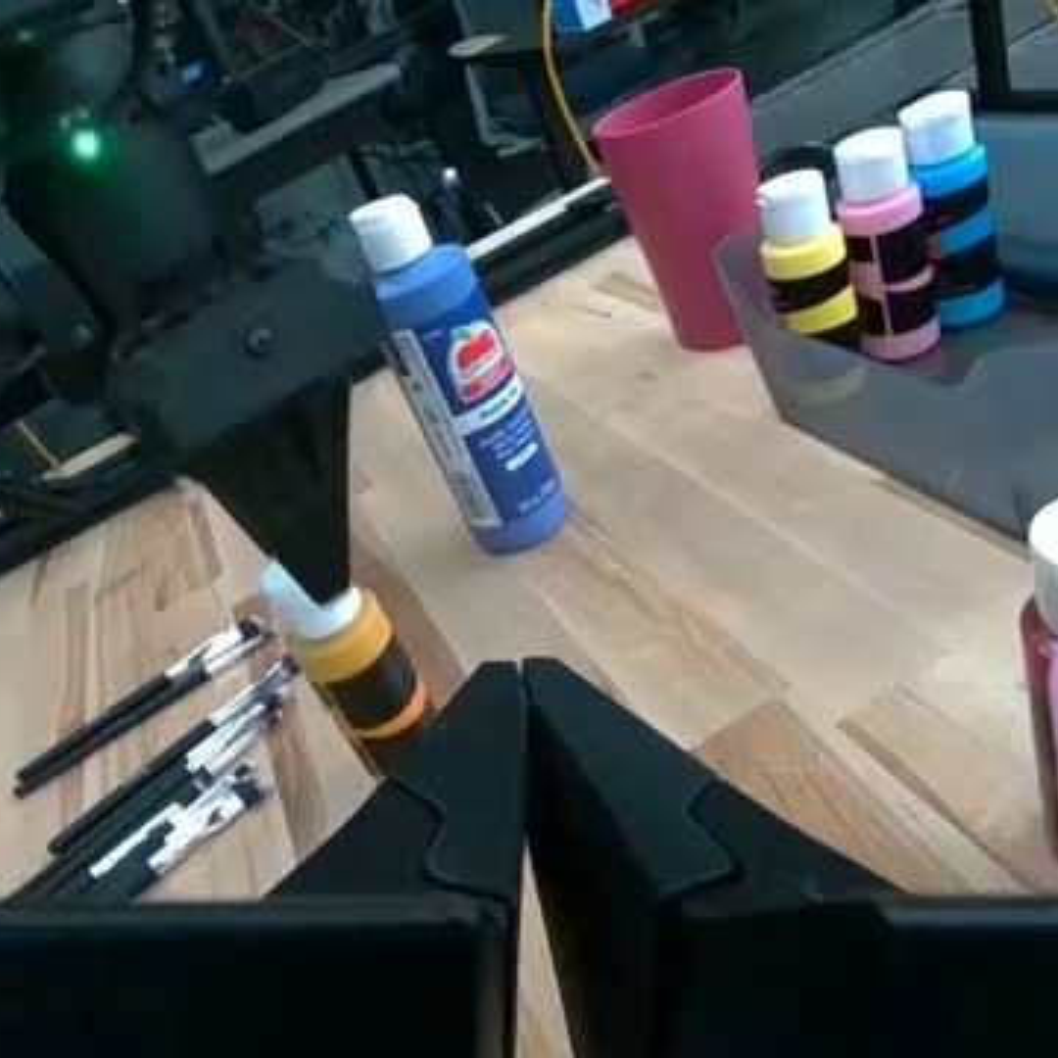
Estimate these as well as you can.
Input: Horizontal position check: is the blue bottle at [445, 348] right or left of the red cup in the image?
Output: Left.
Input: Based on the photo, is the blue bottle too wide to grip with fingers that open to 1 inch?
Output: Yes.
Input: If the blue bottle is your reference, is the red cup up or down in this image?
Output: Up.
